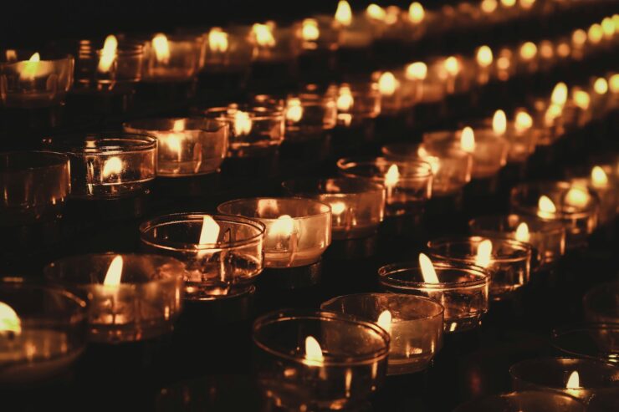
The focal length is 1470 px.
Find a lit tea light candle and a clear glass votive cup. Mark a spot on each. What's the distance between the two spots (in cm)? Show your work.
Lit tea light candle: at (399, 325), depth ≈ 63.9 cm
Clear glass votive cup: at (125, 297), depth ≈ 56.5 cm
Offset in the image plane ≈ 11.1 cm
Depth offset = 63.9 − 56.5 = 7.4 cm
Distance = √(offset in the image plane² + depth offset²) = √(11.1² + 7.4²) = 13.3 cm
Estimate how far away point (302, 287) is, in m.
0.68
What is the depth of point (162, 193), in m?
0.70
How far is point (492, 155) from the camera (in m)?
0.93
